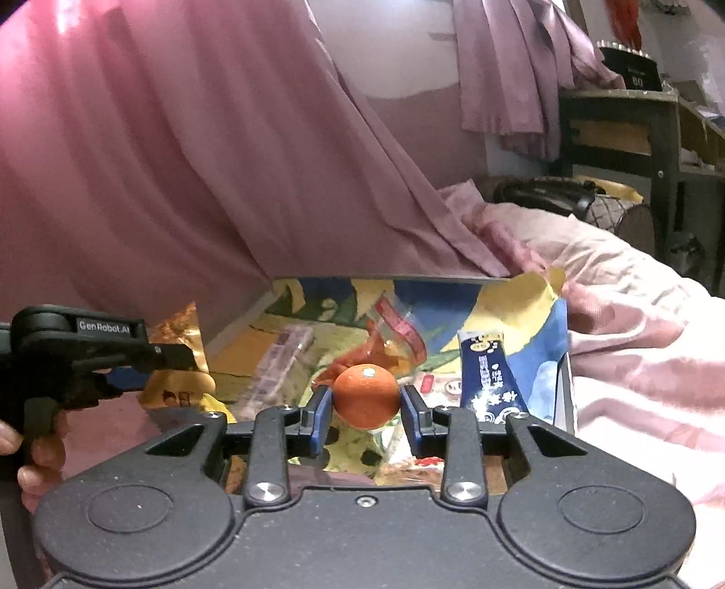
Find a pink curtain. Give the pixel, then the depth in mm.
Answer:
(204, 160), 407 mm

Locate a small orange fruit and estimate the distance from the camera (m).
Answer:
(367,396), 0.135 m

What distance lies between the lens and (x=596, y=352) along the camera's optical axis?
0.808 ft

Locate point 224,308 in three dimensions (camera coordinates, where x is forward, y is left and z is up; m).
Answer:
(0.488, 0.217, 0.006)

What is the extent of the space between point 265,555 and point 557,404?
0.723 ft

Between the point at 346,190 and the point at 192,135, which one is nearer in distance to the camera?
the point at 192,135

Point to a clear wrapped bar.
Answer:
(284,363)

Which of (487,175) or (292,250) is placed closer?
(292,250)

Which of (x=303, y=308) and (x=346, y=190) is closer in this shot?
(x=303, y=308)

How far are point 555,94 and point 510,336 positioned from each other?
61.3 centimetres

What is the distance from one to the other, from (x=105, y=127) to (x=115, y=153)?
0.05 meters

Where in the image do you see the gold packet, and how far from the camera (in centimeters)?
(178, 389), 21.4 centimeters

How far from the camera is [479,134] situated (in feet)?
2.11

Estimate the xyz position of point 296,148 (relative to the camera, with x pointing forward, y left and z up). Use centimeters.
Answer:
(48.2, 10.9, 25.7)

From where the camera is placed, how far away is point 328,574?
38 mm

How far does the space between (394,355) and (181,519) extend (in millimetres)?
221

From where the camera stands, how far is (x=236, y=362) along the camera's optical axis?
350 millimetres

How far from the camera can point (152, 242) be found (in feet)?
1.42

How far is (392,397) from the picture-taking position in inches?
5.38

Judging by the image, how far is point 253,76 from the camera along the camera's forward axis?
16.38 inches

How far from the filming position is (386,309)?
0.923ft

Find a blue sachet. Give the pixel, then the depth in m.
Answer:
(490, 379), 0.213 m

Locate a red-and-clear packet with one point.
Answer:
[390, 335]
